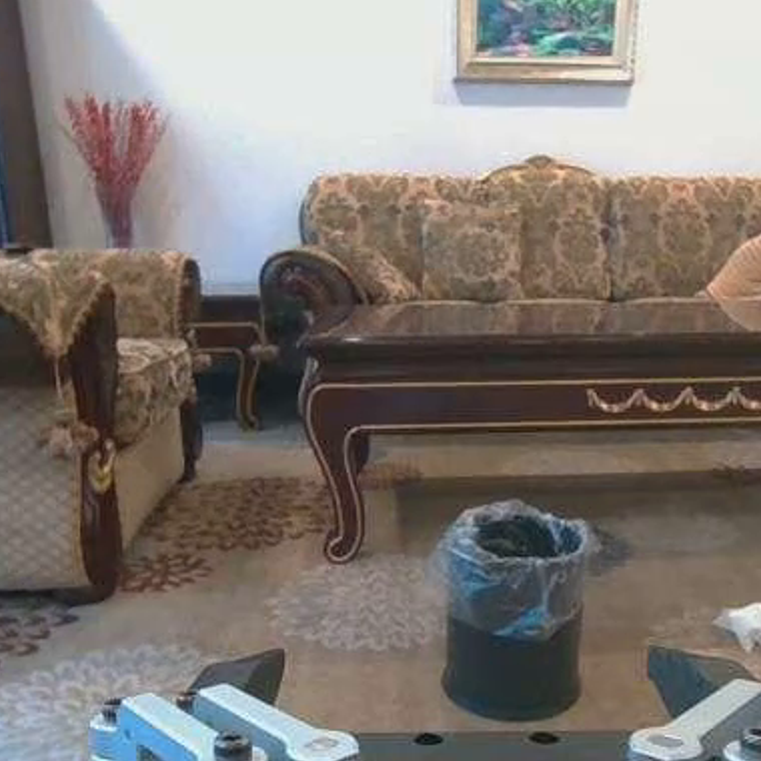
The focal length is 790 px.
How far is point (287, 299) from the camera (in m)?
2.75
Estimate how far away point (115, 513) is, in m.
1.62
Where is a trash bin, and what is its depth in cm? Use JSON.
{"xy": [511, 561], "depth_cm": 113.0}
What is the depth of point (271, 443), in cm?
281.3
